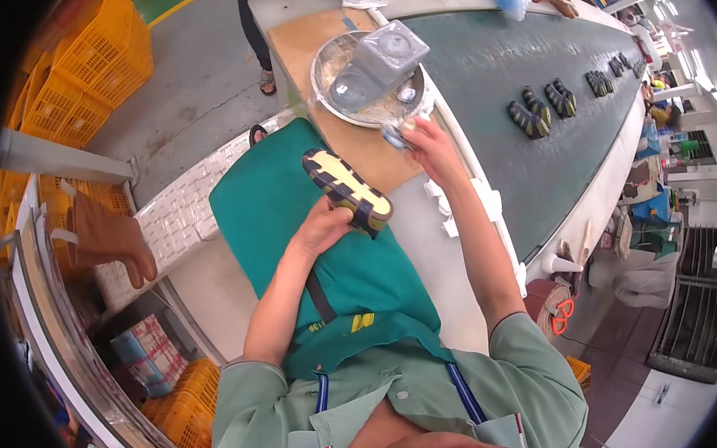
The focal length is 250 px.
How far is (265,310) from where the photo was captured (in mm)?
361

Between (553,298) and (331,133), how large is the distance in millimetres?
714

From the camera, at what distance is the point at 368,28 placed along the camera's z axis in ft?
1.496

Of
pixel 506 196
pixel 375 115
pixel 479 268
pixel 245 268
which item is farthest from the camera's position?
pixel 506 196

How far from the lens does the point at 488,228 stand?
14.47 inches

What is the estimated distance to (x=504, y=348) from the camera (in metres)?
0.247

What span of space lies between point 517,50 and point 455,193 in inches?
30.17

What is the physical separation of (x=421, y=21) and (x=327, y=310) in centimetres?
77.7

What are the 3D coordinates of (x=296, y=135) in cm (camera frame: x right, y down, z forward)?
(-14.1, -19.6, 52.5)

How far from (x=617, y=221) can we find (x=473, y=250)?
1977 mm

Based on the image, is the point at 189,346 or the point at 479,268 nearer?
the point at 479,268

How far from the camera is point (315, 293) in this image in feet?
1.366

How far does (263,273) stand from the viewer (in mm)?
546

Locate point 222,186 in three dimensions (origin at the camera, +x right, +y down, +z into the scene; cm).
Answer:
(-34.2, -9.1, 55.8)

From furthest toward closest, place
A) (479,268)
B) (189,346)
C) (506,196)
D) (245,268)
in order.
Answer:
(189,346) > (506,196) > (245,268) > (479,268)

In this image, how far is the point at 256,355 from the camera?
1.098 feet

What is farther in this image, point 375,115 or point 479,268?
point 375,115

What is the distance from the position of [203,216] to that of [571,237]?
135.3cm

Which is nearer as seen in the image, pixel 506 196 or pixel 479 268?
pixel 479 268

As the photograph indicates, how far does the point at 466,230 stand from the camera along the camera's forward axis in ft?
1.268

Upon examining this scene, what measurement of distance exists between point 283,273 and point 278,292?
0.106 ft

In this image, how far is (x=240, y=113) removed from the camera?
3.657ft

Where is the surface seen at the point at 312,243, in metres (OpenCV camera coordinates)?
(-0.072, 0.030, 0.386)
